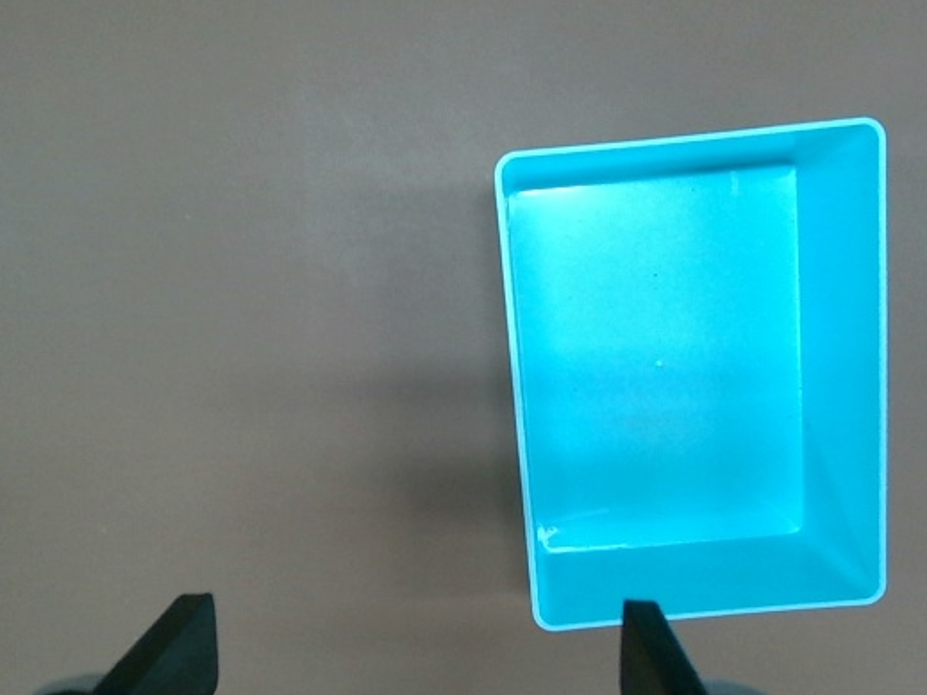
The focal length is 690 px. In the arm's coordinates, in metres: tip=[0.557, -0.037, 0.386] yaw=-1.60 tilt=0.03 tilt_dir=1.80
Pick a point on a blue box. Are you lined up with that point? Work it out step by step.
Blue box: pixel (693, 277)
Spot straight below the gripper: (465, 381)
Gap right in the picture ~ 0.177 m
Gap up in the picture ~ 0.078 m
Picture right, in the arm's axes = (cos(yaw), sin(yaw)) = (cos(-1.60), sin(-1.60)) = (-0.029, -1.000)
Picture up, in the arm's axes = (-sin(yaw), cos(yaw)) = (1.000, -0.029)
Move = gap right * picture right + gap up * picture up = 0.177 * (-0.029, -1.000) + 0.078 * (1.000, -0.029) = (0.073, -0.179) m
Goal = tip + move = (0.557, -0.037) + (0.073, -0.179) = (0.630, -0.216) m
Length of the move = sqrt(0.073**2 + (-0.179)**2) = 0.193 m
Lined up (within 0.02 m)? 0.193 >= 0.02, so no
